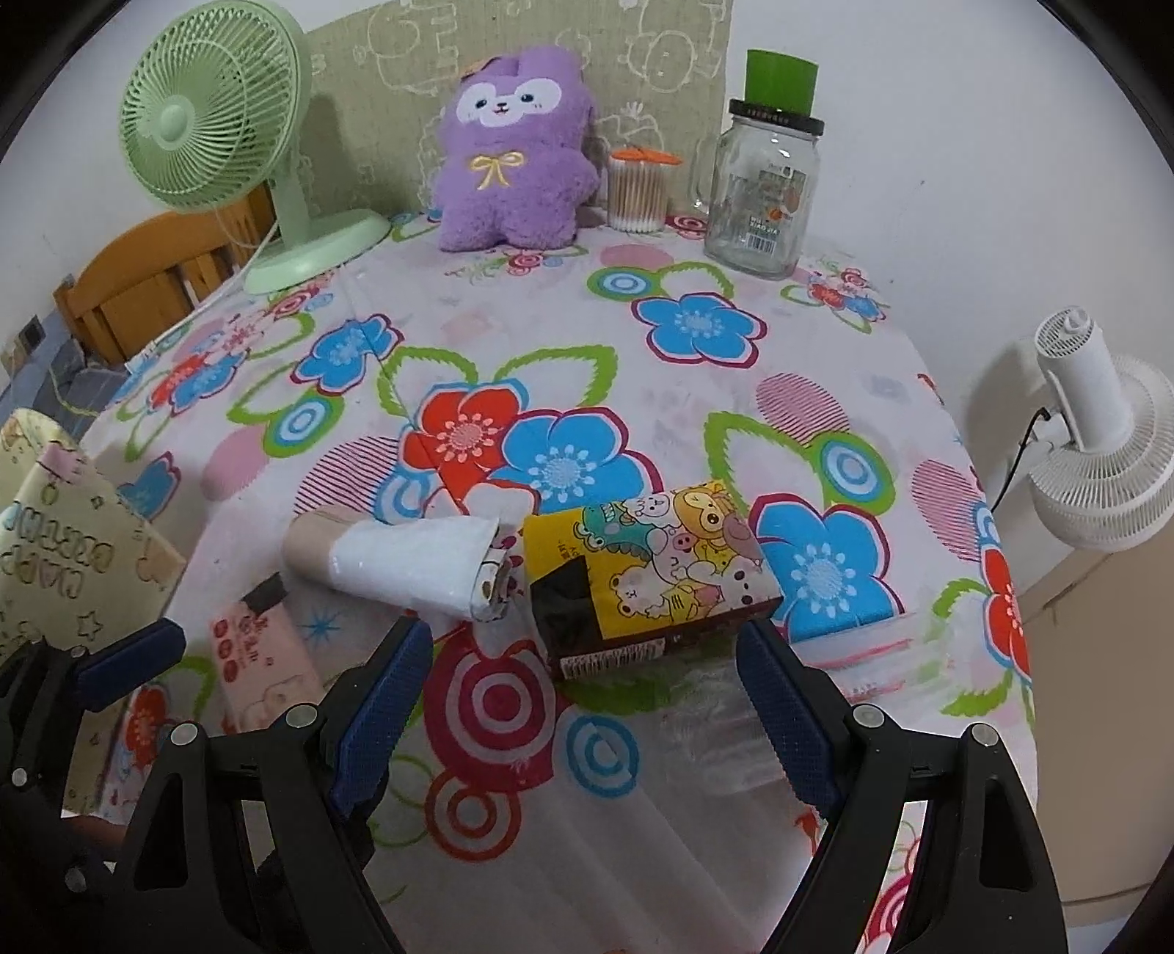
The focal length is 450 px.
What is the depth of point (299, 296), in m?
0.31
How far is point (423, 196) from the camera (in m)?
0.41
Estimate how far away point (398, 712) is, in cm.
8.8
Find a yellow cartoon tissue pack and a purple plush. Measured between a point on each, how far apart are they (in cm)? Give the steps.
Yellow cartoon tissue pack: at (642, 577), depth ≈ 12.9 cm
Purple plush: at (515, 177), depth ≈ 28.0 cm
Difference in the image plane ≈ 28.1 cm
Depth difference = 28.0 − 12.9 = 15.1 cm
Straight-line distance = √(difference in the image plane² + depth difference²) = √(28.1² + 15.1²) = 31.9 cm
